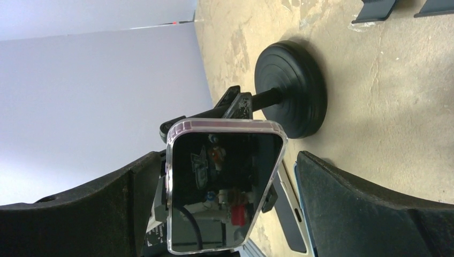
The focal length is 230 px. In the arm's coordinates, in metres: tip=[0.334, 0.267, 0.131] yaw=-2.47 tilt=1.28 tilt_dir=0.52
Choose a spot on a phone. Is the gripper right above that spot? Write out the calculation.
Phone: at (222, 185)
Going straight down, the gripper lands at: (228, 155)
Offset right in the picture ≈ 0.005 m, ignoring height (the point only appears left of the landing spot because of the viewpoint)
Offset up in the picture ≈ -0.022 m
Picture right, in the arm's axes = (cos(yaw), sin(yaw)) = (cos(-2.47), sin(-2.47)) = (-0.783, -0.622)
Picture up, in the arm's axes = (-sin(yaw), cos(yaw)) = (0.622, -0.783)
Move = offset right × picture right + offset up × picture up = 0.005 × (-0.783, -0.622) + (-0.022) × (0.622, -0.783) = (-0.018, 0.014) m
Target = tip + move = (0.334, 0.267) + (-0.018, 0.014) = (0.316, 0.281) m
Distance to move = √((-0.018)² + 0.014²) = 0.023 m
Lined up (within 0.02 m)? 0.023 ≥ 0.02, so no
